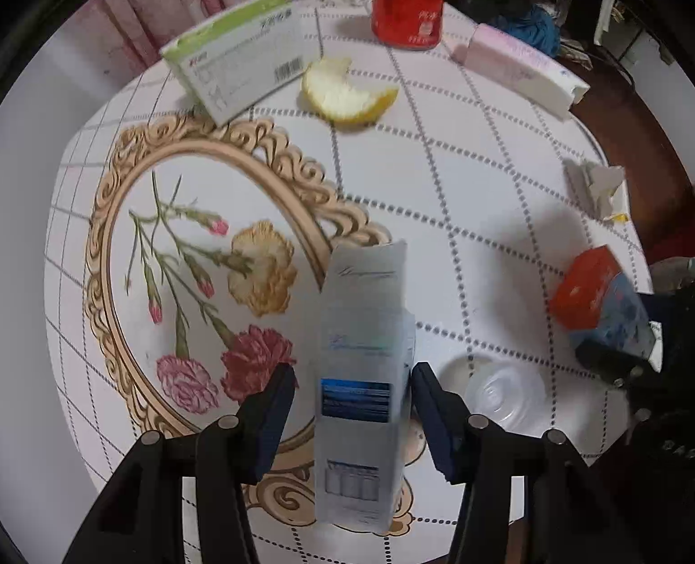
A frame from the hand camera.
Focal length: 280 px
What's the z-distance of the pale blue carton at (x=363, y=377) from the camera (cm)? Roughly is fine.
10

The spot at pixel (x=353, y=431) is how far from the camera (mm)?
97

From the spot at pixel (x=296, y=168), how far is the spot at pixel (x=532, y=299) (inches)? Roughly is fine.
6

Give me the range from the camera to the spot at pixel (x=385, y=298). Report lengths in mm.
103

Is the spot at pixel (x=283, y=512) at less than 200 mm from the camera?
yes

